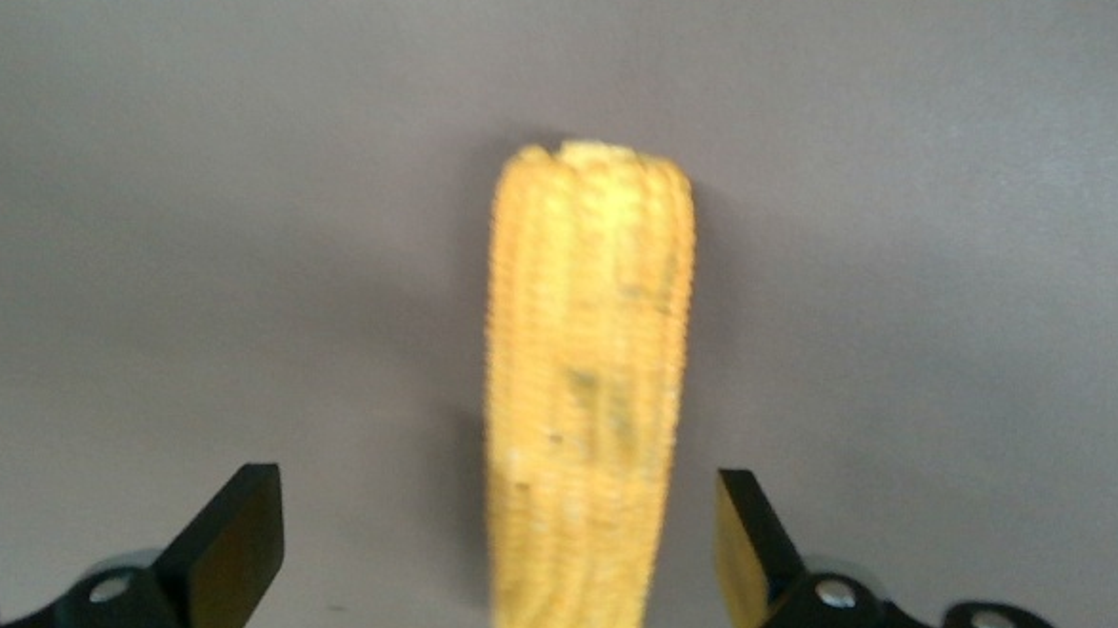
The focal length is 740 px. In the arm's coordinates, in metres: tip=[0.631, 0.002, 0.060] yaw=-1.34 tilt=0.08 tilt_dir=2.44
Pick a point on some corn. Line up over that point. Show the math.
Corn: pixel (587, 387)
Going straight down, the gripper lands at: (513, 449)
Offset right in the picture: about 0.017 m
Offset up in the picture: about 0.017 m
Picture right, in the arm's axes = (cos(yaw), sin(yaw)) = (cos(-1.34), sin(-1.34)) = (0.229, -0.973)
Picture up, in the arm's axes = (-sin(yaw), cos(yaw)) = (0.973, 0.229)
Move = offset right * picture right + offset up * picture up = 0.017 * (0.229, -0.973) + 0.017 * (0.973, 0.229) = (0.020, -0.013) m
Target = tip + move = (0.631, 0.002) + (0.020, -0.013) = (0.651, -0.011) m
Distance to move = sqrt(0.020^2 + (-0.013)^2) = 0.024 m
Lined up before the move (within 0.02 m)? 0.024 >= 0.02, so no
